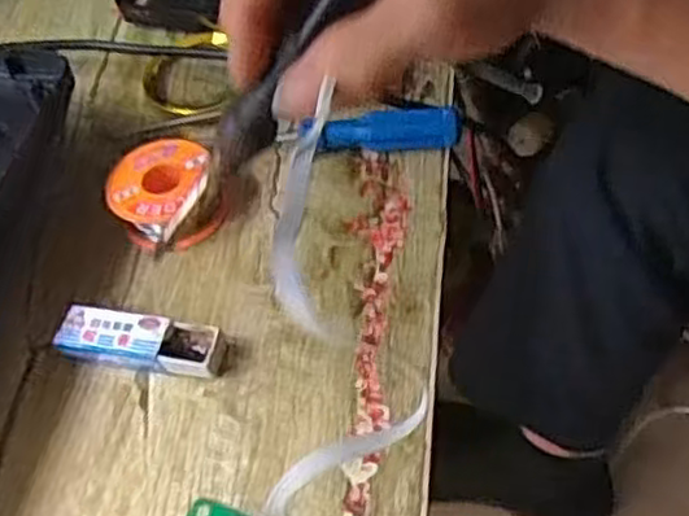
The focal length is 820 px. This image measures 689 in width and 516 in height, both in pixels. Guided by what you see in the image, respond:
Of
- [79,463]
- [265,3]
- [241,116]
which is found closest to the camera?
[265,3]

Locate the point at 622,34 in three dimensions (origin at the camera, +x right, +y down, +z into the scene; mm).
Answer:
(119, -97, 331)

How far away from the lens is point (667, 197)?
44.5cm

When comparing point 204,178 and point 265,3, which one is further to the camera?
point 204,178

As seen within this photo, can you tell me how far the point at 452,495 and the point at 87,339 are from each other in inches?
19.62

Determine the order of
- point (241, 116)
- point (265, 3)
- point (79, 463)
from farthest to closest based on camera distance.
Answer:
point (79, 463) → point (241, 116) → point (265, 3)

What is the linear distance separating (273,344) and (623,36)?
22.4 centimetres

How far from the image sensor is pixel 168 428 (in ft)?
1.350

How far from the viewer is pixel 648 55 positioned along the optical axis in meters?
0.340

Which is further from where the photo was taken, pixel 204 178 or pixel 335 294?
pixel 335 294

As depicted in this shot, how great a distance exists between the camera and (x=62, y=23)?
57.9cm

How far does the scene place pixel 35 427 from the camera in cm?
42.7

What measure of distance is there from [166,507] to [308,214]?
159 millimetres

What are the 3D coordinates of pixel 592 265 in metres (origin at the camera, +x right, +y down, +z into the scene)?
(0.158, 0.005, 0.507)

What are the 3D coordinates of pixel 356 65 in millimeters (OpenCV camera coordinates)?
(4, -67, 285)

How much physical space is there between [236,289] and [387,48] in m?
0.198

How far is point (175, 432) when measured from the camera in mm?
410

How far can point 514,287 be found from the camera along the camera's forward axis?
565mm

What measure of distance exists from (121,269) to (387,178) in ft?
0.477

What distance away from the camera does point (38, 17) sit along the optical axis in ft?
1.924

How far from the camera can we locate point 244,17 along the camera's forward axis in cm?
28.8

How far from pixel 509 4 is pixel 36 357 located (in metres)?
0.288
